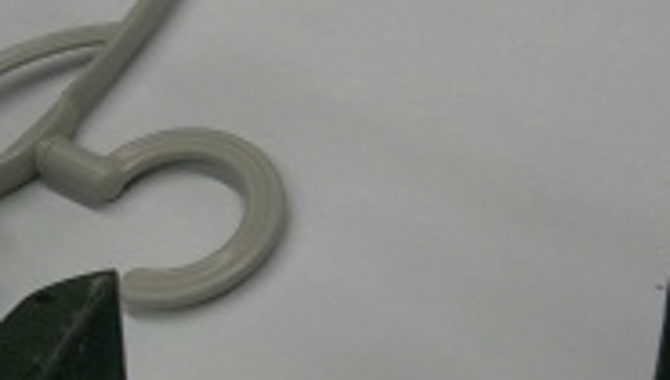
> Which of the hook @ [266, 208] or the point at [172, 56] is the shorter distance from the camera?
the hook @ [266, 208]
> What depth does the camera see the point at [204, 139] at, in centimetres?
24.5 cm
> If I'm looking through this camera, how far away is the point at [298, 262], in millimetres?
215 mm
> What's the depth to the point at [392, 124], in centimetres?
24.8 cm
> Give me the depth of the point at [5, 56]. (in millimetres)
282 mm
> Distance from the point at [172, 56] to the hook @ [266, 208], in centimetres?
8.6 cm
